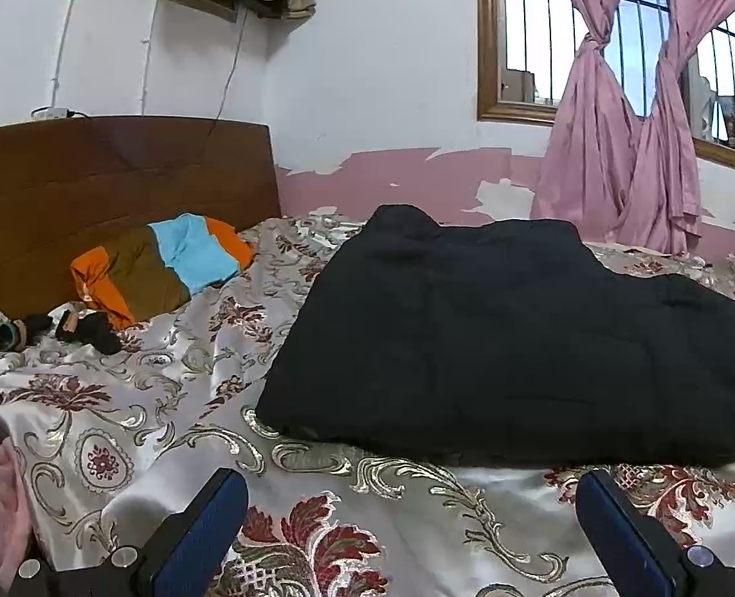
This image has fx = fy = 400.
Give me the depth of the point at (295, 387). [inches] 12.1 inches
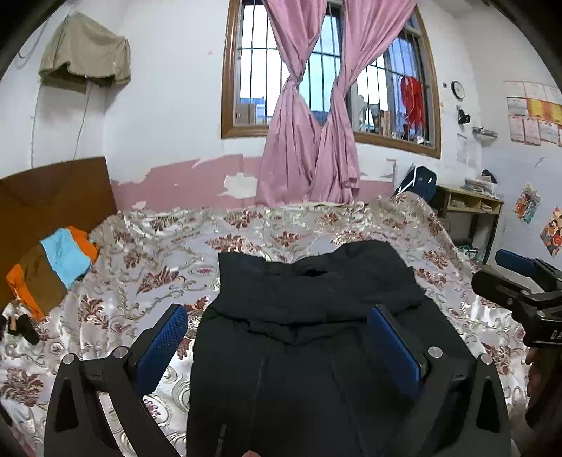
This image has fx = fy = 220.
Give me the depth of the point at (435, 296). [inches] 18.4 inches
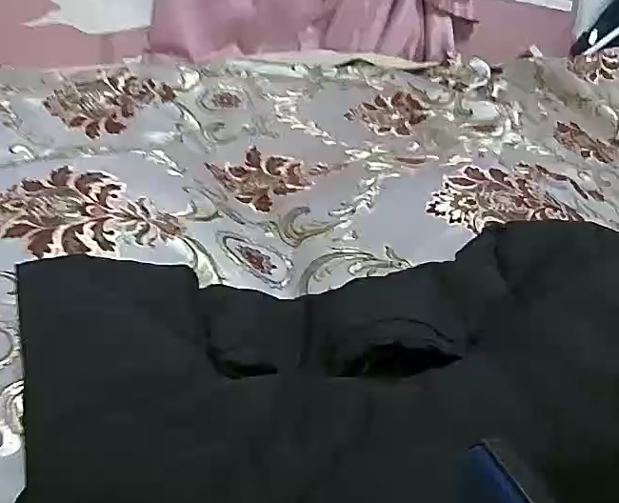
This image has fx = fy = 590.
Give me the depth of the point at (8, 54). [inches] 40.9 inches
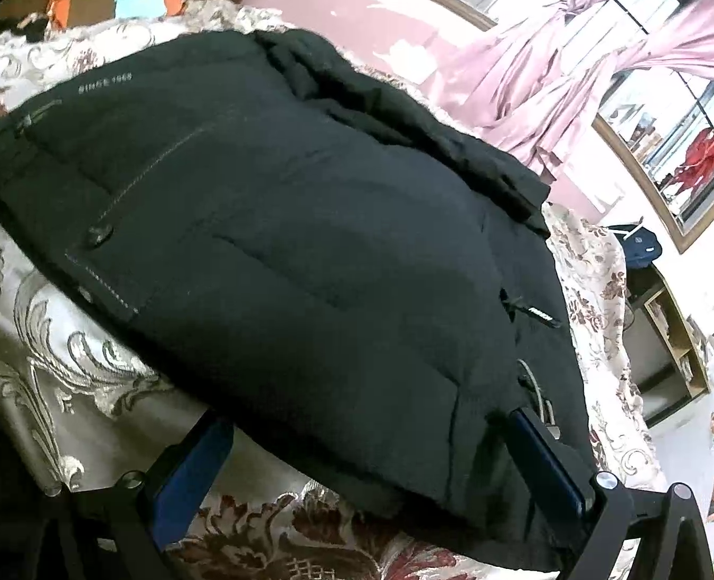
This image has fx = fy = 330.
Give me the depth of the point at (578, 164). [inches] 44.8 inches
